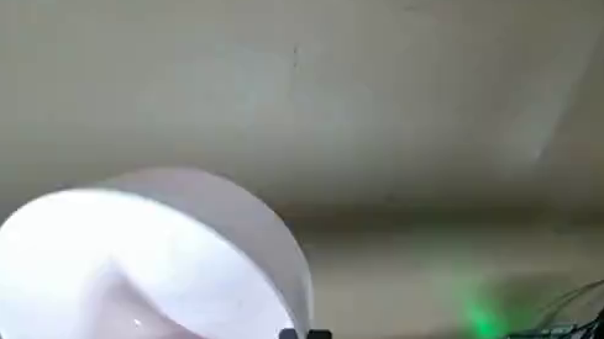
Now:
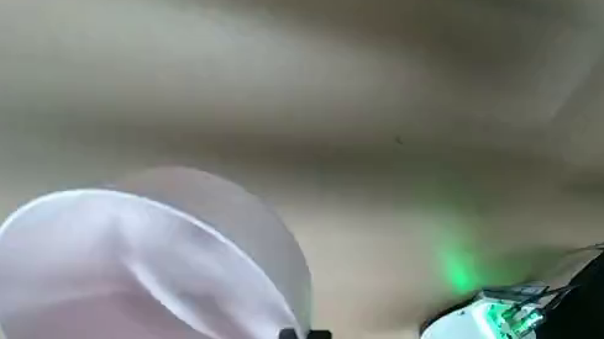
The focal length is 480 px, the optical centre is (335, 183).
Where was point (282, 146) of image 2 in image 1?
[284, 216]
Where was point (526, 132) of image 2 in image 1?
[517, 173]
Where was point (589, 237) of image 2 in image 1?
out of view
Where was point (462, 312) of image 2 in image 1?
out of view
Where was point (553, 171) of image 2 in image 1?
[553, 208]
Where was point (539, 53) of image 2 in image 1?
[511, 100]
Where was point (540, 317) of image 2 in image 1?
out of view
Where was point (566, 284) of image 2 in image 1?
[593, 319]
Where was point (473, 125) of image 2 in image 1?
[463, 173]
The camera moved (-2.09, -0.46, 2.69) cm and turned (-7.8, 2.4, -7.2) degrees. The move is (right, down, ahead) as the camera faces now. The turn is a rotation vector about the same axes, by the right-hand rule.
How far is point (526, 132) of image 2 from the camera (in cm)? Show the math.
Match in image 1: (517, 173)
Lens distortion: small
With the camera's turn undone = (517, 173) rotated by (7.8, -2.4, 7.2) degrees = (500, 130)
Parallax in x = 500 − 526 = -26 px
Pixels from centre = 500 − 335 = 165 px
Depth = (focal length × move right − pixels from centre × move ahead) ÷ parallax = (480 × (-2.09) − 165 × 2.69) ÷ (-26) = (-1003.2 − 443.85) ÷ (-26) = -1447.05 ÷ (-26) = 55.7 cm
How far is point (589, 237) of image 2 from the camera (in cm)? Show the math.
Match in image 1: out of view, so can't triangulate
Depth by eye ≈ 77.0 cm
